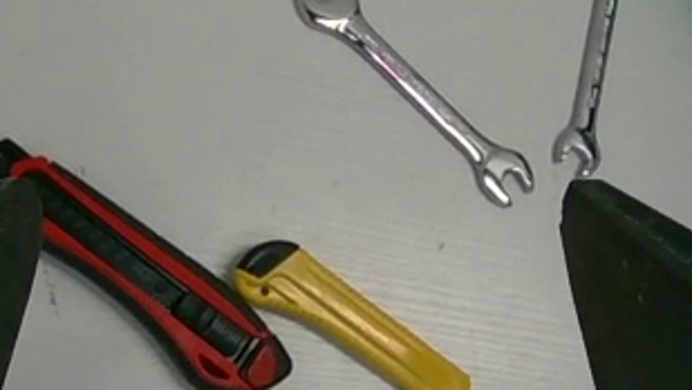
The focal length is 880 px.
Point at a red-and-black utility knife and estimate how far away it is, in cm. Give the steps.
Position in the image: (209, 330)
Endpoints: (1, 142), (268, 388)
Size in the image = √((268 − 1)² + (388 − 142)²) = 363 px
Real size ≈ 15.1 cm
Distance = focal length × real size / size in the image = 880 × 15.1 / 363 = 36.6 cm
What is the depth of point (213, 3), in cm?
42.2
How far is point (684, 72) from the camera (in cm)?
50.1
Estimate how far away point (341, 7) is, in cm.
43.9
